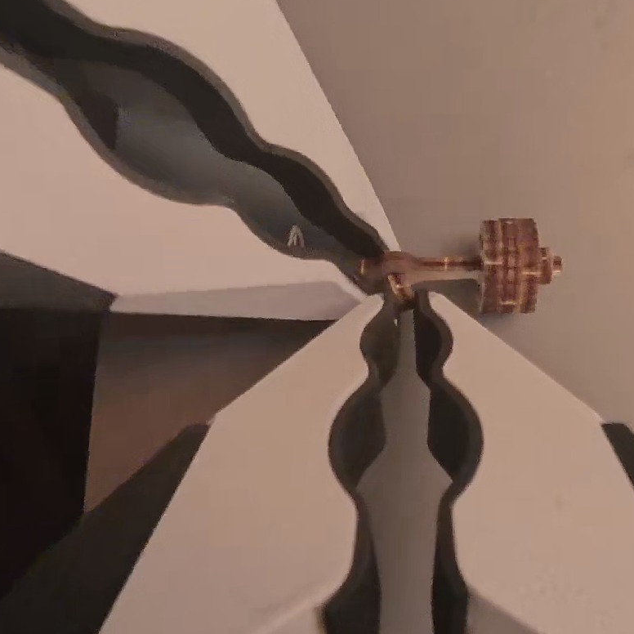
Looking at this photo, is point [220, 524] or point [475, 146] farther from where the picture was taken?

Point [475, 146] lies farther out.

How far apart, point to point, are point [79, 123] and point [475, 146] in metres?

0.094 m or so.

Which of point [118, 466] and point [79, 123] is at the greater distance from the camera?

Probably point [118, 466].

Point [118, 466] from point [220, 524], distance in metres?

It comes to 0.104 m.

